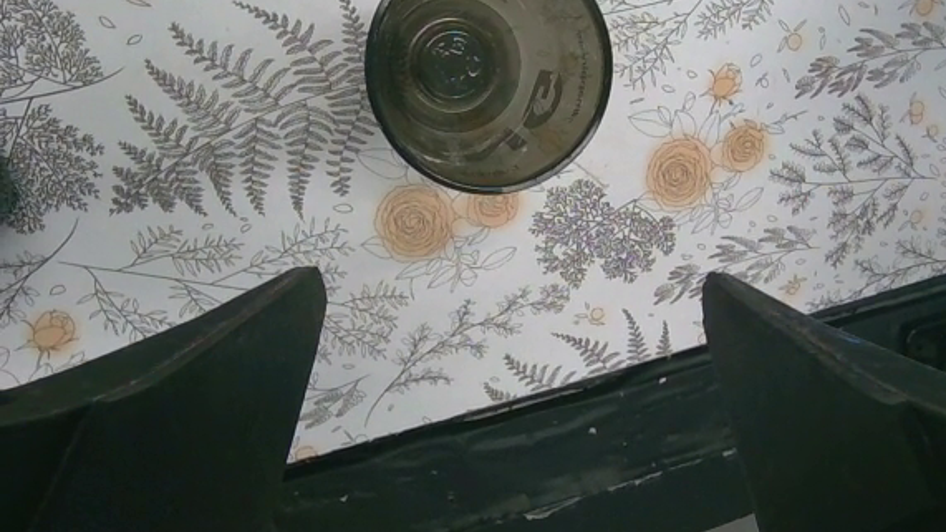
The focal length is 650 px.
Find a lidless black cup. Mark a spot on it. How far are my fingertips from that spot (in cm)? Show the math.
Where the fingertips would meet: at (511, 287), depth ≈ 14.9 cm
Lidless black cup: at (487, 57), depth ≈ 31.8 cm
Ahead = object depth - fingertip depth = 31.8 - 14.9 = 16.9 cm
Right of the fingertips ≈ -1.3 cm
Down from the fingertips ≈ -9.2 cm
Distance = √(ahead² + right² + down²) = √(16.9² + (-1.3)² + (-9.2)²) = 19.3 cm
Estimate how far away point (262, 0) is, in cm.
29.0
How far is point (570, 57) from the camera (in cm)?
26.3
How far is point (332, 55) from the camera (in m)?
0.30
